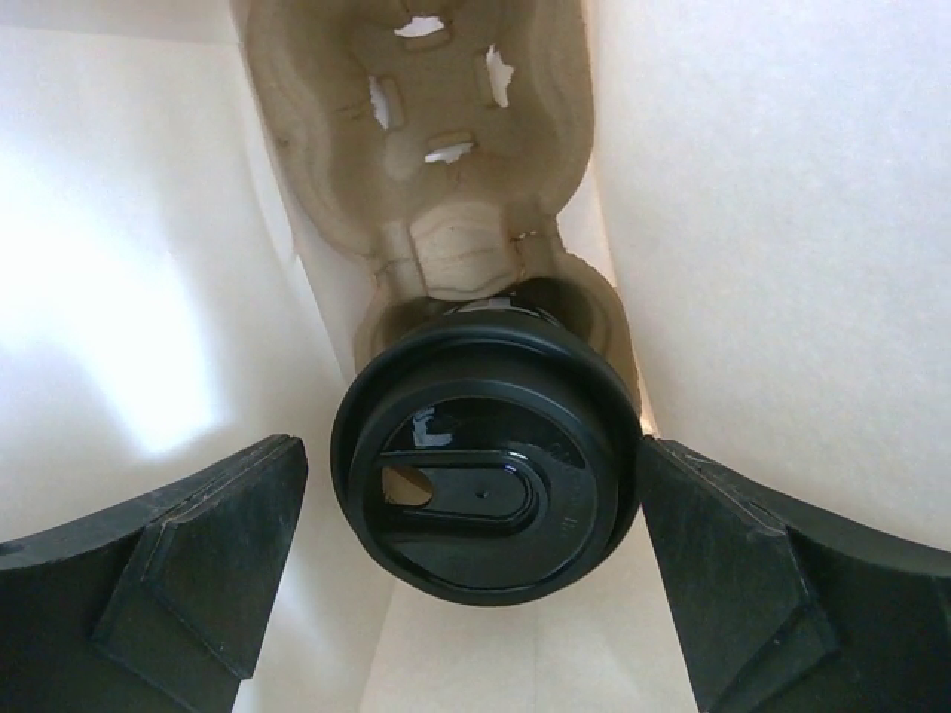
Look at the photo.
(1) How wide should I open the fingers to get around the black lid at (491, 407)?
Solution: 7.4 cm
